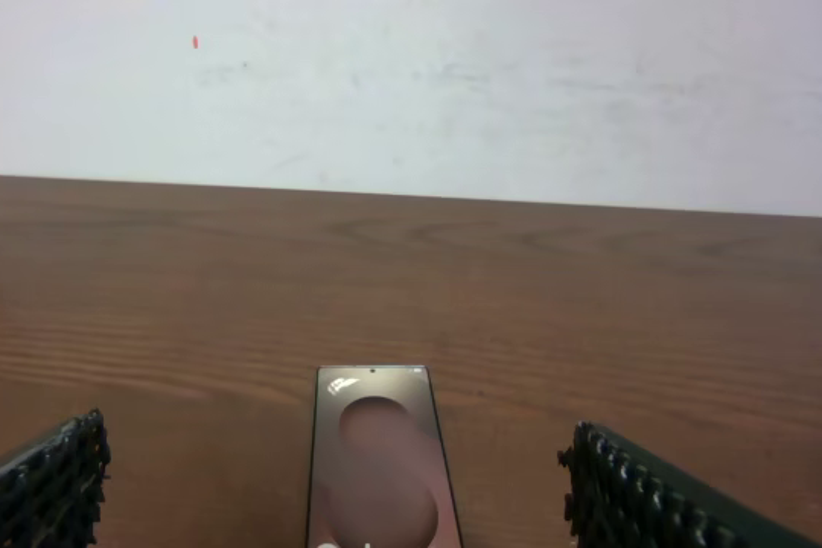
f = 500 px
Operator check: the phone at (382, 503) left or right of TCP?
right
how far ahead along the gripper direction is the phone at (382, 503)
Approximately 11.3 centimetres.
